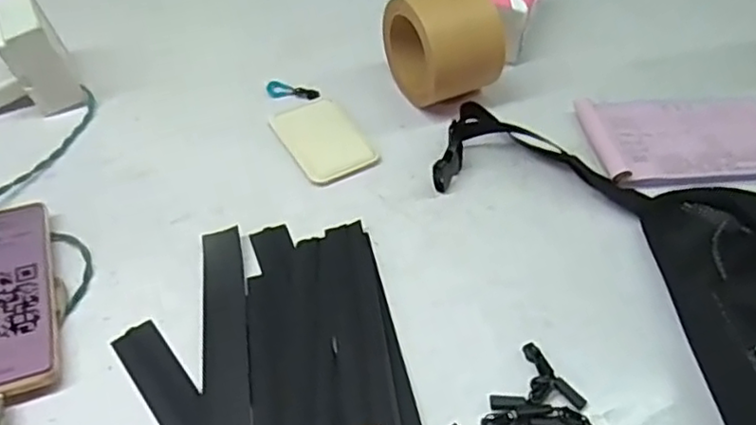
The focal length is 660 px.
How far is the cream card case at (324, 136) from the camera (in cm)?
61.4
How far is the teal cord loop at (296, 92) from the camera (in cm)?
66.7
